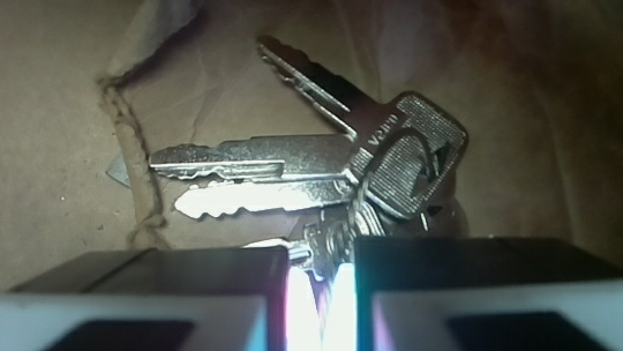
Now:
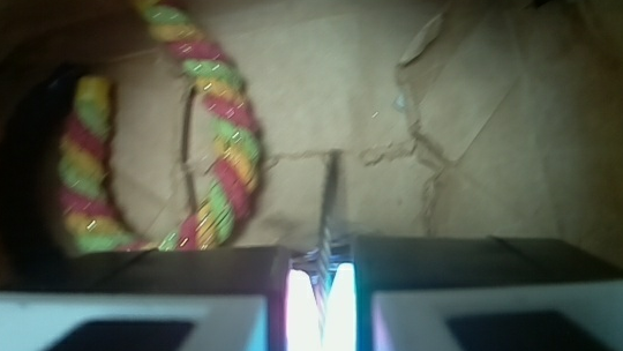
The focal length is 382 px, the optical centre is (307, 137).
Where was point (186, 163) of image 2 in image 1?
out of view
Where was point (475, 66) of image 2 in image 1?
[281, 95]
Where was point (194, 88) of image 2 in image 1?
out of view
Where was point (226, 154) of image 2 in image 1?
out of view
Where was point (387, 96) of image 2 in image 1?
[86, 157]
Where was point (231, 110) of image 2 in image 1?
out of view
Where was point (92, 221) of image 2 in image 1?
out of view
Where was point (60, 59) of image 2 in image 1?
out of view
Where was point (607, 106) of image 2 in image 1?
[534, 165]
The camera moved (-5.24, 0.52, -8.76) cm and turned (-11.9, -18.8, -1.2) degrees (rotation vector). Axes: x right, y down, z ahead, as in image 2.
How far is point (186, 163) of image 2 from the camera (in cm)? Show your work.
Same point in image 1: out of view, so can't triangulate
Depth ≈ 16.8 cm
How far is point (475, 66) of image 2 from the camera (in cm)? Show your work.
Same point in image 1: (281, 95)
Lens distortion: small
Corrected for the turn = (281, 95) rotated by (11.9, 18.8, 1.2) degrees = (413, 9)
Shift in x = 413 − 475 = -62 px
Pixels from centre = 413 − 307 = 106 px
Depth = (focal length × move right − pixels from centre × move ahead) ÷ shift = (382 × (-5.24) − 106 × (-8.76)) ÷ (-62) = (-2001.68 − (-928.56)) ÷ (-62) = -1073.12 ÷ (-62) = 17.3 cm
